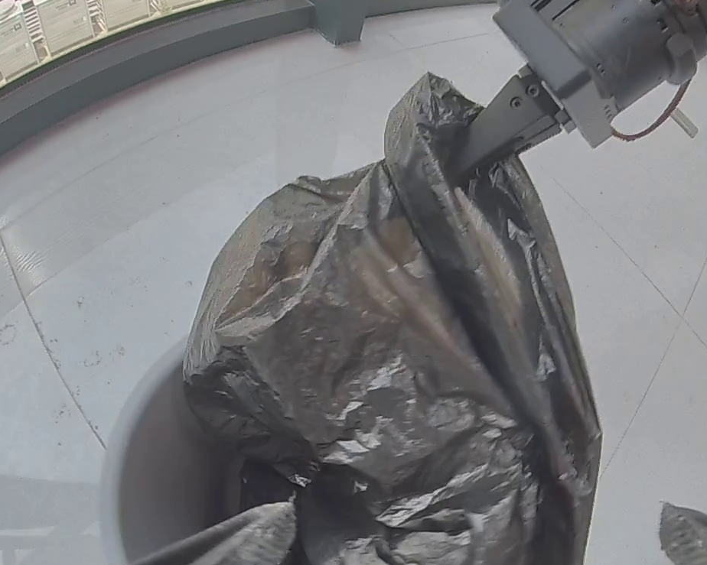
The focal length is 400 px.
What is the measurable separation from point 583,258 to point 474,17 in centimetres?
76.2

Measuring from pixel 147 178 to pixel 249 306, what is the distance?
1.620ft

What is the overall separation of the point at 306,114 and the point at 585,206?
531 millimetres

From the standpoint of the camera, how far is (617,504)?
41.4 cm

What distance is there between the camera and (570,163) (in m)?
0.72

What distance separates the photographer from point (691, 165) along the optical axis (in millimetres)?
866

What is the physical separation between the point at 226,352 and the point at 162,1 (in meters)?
0.75

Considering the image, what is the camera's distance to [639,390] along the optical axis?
0.50 meters

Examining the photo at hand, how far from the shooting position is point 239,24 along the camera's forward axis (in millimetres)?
662

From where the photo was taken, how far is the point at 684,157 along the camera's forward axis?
873 millimetres

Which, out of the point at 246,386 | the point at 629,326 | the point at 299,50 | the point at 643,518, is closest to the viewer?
the point at 246,386

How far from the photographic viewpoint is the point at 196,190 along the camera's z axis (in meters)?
0.55

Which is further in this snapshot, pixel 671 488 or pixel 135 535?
pixel 671 488

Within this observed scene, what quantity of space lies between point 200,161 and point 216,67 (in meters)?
0.23

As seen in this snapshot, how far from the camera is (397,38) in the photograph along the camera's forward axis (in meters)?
0.81

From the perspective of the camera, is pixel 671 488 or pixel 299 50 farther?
pixel 299 50

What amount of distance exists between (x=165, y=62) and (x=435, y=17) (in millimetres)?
642

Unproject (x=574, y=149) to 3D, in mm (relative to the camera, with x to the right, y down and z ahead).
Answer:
(456, -299, 748)

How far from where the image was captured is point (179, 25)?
0.63 metres

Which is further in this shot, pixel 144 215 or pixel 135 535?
pixel 144 215

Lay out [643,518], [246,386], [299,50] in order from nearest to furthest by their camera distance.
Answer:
[246,386] < [643,518] < [299,50]

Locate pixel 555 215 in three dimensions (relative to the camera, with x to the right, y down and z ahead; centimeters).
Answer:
(34.9, -12.5, 64.1)

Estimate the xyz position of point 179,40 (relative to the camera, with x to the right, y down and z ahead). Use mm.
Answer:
(-307, -399, 615)
